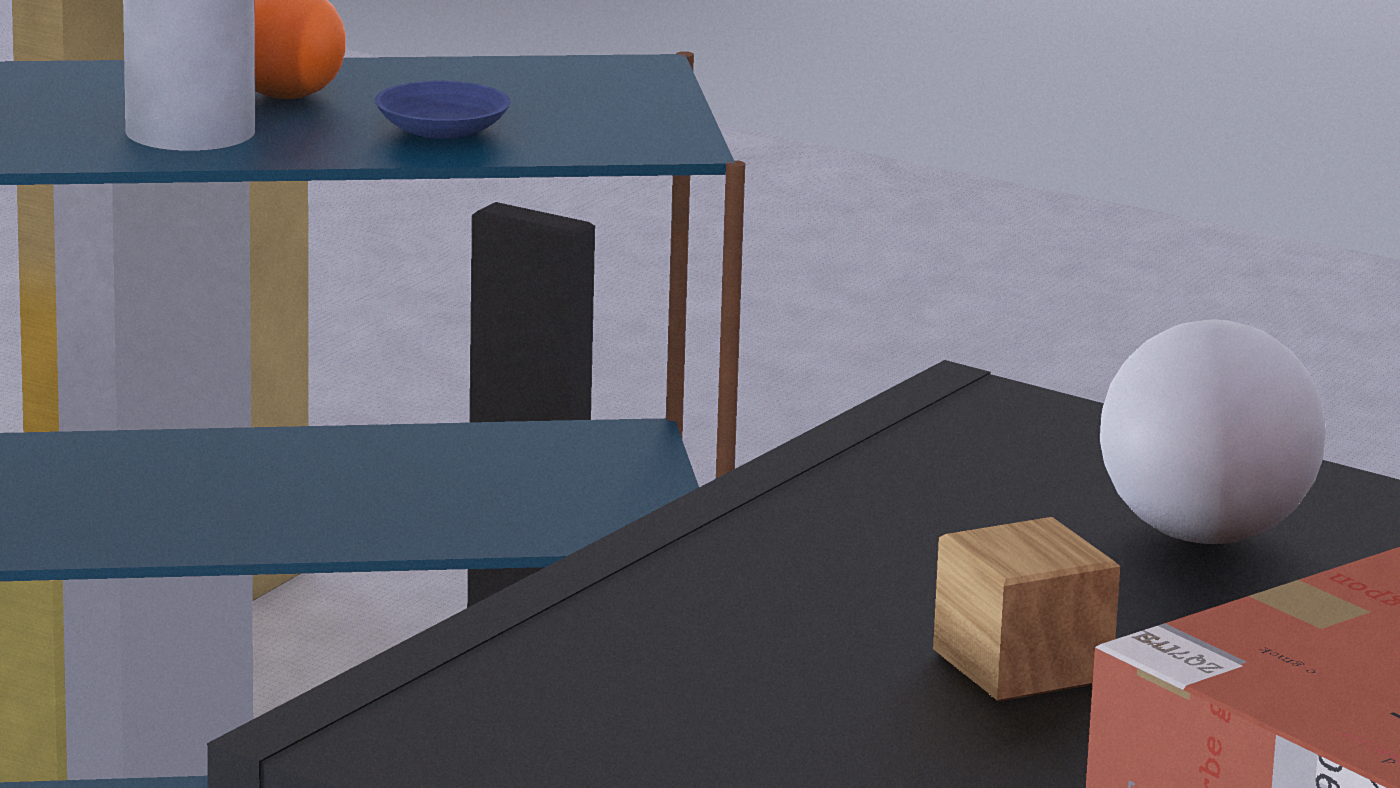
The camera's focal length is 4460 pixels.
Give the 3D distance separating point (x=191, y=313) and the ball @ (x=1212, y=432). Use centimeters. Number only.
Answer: 253.6
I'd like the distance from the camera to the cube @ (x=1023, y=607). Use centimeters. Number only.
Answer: 103.1
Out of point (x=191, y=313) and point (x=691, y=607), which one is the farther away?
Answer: point (x=191, y=313)
